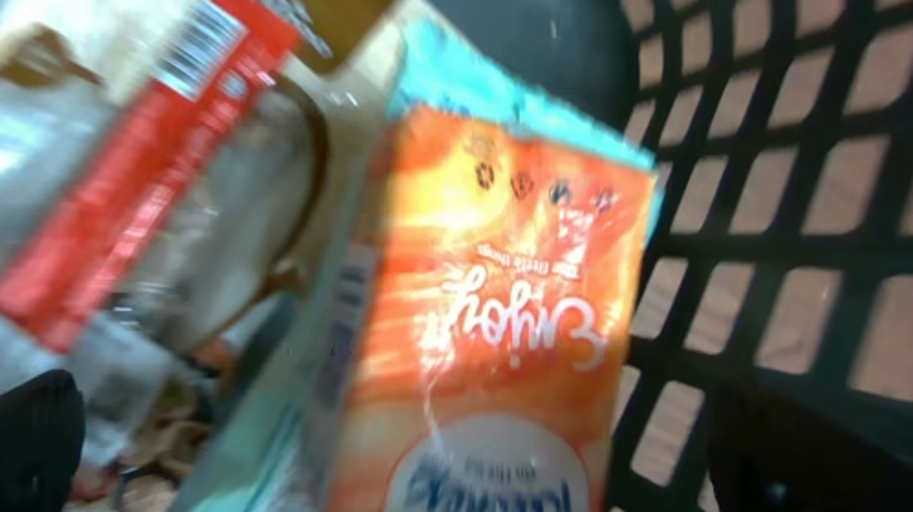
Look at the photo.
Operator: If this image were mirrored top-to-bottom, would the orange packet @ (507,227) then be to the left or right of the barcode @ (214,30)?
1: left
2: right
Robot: 2
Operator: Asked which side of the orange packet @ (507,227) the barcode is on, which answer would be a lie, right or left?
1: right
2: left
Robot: 1
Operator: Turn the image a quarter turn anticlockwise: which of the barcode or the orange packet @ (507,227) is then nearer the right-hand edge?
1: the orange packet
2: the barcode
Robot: 1
